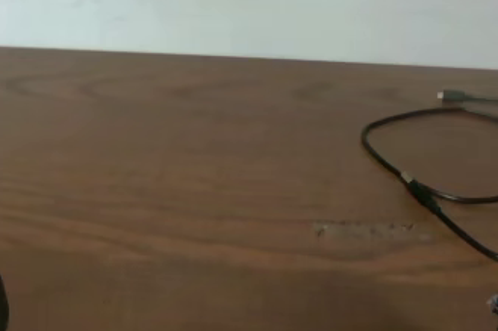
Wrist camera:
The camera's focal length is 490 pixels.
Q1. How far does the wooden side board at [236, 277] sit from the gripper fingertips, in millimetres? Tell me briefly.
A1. About 230 millimeters straight-line.

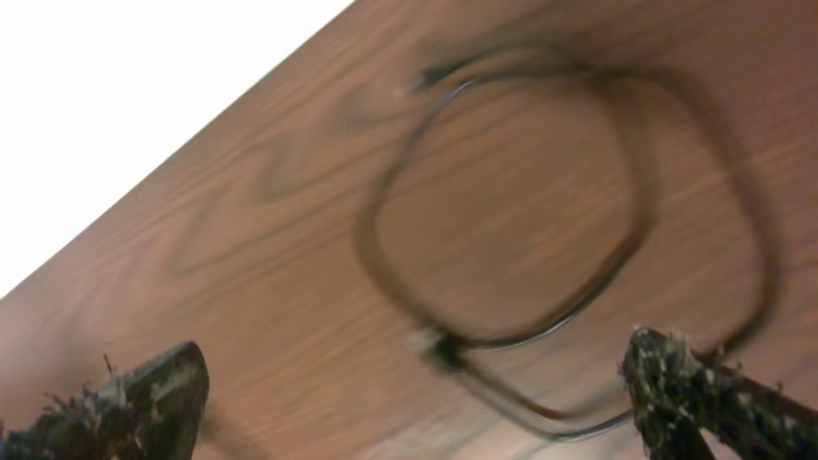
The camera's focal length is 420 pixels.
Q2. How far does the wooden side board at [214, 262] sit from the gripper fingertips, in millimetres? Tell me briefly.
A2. About 320 millimeters straight-line.

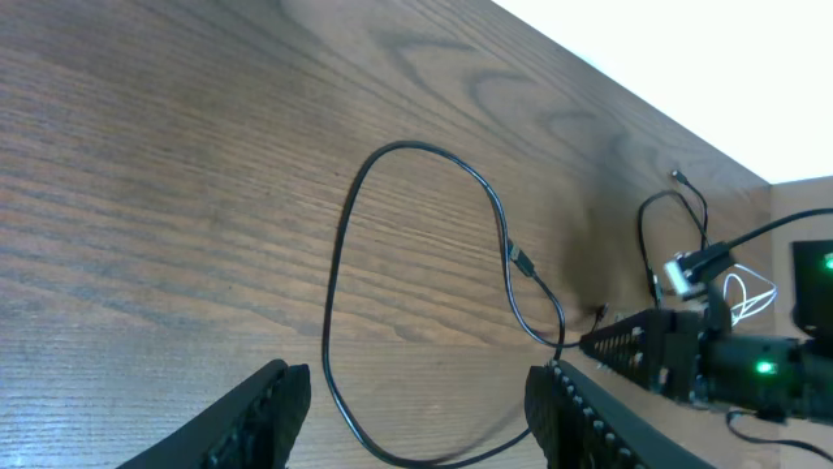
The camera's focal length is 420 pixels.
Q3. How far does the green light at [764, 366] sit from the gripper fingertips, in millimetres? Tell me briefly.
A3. About 319 millimeters straight-line.

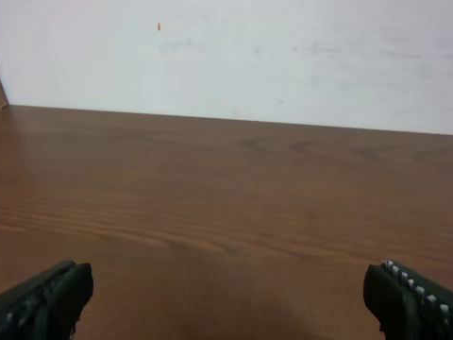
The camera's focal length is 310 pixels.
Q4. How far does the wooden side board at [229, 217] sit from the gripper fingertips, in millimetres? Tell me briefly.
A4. About 272 millimeters straight-line.

